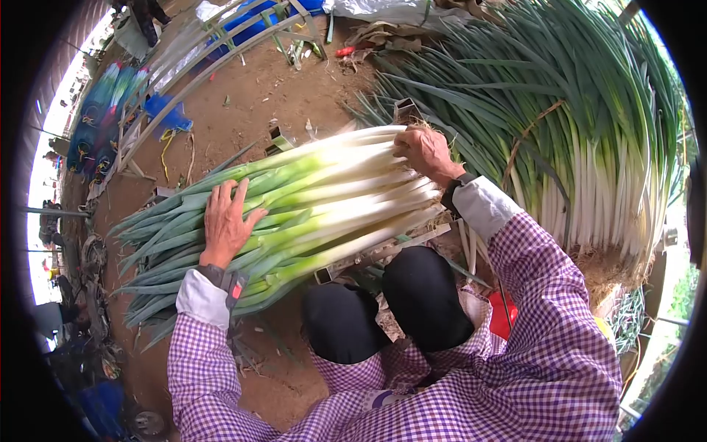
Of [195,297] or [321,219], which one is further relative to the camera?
[321,219]

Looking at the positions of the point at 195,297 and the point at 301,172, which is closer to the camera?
the point at 195,297

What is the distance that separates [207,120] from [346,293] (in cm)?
117.9

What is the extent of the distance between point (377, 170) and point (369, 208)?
0.096 m

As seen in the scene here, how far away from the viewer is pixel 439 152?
38.3 cm

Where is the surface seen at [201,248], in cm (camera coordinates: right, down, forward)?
(-32.4, 7.1, 37.5)

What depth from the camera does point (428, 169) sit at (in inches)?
15.24

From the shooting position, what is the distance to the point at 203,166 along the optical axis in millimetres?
932

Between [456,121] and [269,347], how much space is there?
1.176 meters

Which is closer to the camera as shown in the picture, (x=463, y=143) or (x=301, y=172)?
(x=301, y=172)

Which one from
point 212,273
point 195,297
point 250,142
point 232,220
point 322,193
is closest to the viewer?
point 195,297

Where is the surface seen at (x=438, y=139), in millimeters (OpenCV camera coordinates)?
(145, -139, 391)

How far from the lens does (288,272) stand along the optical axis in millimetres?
403

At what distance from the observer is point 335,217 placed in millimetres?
410

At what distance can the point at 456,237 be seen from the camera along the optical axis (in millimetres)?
755

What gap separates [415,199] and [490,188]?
163 millimetres

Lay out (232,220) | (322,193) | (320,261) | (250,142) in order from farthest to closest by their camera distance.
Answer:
(250,142)
(322,193)
(320,261)
(232,220)

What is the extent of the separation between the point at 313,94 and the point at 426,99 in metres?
0.488

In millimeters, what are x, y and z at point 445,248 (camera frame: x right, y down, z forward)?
(310, 127, 782)

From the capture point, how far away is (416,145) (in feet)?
1.263

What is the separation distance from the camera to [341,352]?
0.299 meters

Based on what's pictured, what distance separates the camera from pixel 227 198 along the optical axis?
36.0cm

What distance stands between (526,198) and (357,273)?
2.082 feet
